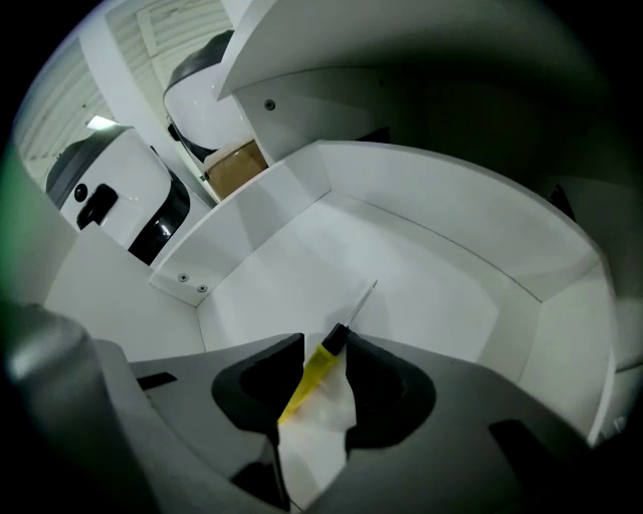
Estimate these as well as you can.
depth of point <402, 261>
(Unit: centimetres) Digits only. 16.5
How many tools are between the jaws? There is one tool between the jaws.
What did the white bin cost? Can't tell from the photo.
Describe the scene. A gripper with black-padded jaws holds a yellow and black tool with a thin metal shaft, like a small screwdriver. Beyond it is an empty white bin with a curved back wall. White and black equipment and a brown box-like object are visible in the background at the upper left.
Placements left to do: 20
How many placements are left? There are 20 placements left.
